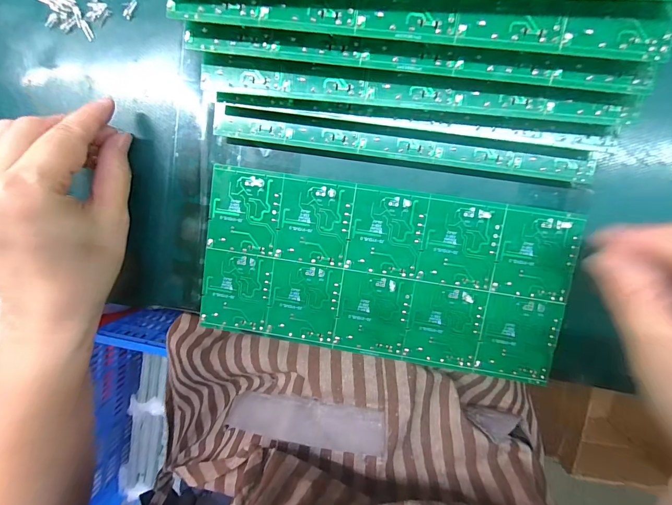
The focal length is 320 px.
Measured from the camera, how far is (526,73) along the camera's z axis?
0.502 ft

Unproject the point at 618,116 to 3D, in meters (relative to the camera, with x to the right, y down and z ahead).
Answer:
(0.141, -0.068, 0.160)

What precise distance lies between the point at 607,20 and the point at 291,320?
0.220 metres

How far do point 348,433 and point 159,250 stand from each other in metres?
0.192

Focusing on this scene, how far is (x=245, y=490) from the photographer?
0.175 m

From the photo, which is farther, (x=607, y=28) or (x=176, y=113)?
(x=176, y=113)

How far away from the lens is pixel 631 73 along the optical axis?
14.9 cm

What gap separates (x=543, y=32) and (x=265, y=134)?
14.9cm

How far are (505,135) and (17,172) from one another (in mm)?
244

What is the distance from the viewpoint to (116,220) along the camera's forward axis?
0.628ft

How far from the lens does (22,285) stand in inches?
6.40

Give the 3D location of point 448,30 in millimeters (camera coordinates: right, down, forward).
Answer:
(51, -100, 145)

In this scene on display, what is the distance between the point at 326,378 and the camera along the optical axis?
246 millimetres

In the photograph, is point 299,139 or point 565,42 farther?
point 299,139

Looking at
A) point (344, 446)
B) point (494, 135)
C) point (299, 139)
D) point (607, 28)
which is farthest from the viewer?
point (344, 446)

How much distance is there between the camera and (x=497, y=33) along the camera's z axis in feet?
0.469

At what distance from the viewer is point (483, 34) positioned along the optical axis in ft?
0.472

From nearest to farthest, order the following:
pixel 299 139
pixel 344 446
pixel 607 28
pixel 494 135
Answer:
pixel 607 28
pixel 494 135
pixel 299 139
pixel 344 446

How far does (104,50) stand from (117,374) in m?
0.914

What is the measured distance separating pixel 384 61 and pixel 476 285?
13.8cm

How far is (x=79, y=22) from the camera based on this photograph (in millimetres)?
206

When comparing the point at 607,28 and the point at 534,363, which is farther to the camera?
the point at 534,363

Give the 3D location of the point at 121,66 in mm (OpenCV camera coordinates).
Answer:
(-141, -121, 209)
